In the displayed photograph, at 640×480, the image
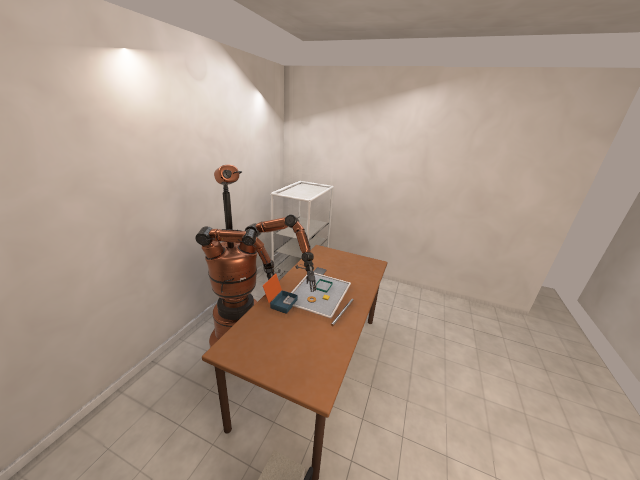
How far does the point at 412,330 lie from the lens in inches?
116.69

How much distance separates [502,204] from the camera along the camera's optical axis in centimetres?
298.5

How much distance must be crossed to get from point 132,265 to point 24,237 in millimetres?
659

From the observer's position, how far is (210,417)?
2.00 metres

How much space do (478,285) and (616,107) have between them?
2116 mm

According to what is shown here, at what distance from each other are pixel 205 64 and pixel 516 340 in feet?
13.37

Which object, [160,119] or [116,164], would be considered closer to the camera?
[116,164]

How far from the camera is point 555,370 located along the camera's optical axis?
259.2cm

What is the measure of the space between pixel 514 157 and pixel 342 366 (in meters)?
2.75

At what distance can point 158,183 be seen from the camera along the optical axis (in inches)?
83.17

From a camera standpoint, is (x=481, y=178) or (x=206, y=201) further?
(x=481, y=178)

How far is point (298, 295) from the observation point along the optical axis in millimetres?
2132

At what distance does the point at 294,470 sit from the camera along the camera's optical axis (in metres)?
1.41

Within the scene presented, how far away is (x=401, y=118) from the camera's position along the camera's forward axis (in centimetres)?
305.2

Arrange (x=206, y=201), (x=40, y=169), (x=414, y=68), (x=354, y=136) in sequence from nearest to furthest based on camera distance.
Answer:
(x=40, y=169) < (x=206, y=201) < (x=414, y=68) < (x=354, y=136)

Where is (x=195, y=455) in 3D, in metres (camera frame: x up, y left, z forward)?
(-1.421, 0.821, 1.779)

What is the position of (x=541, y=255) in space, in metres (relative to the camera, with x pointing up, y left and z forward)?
(-0.174, -2.481, 3.023)

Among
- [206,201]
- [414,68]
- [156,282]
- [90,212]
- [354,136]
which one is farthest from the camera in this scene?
[354,136]

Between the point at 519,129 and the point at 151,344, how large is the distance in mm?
4033

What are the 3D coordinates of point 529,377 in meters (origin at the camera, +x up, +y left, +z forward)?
(-1.274, -1.941, 2.500)

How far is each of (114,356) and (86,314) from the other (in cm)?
46.8

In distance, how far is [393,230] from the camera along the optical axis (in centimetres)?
357.3

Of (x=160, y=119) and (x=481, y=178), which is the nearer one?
(x=160, y=119)
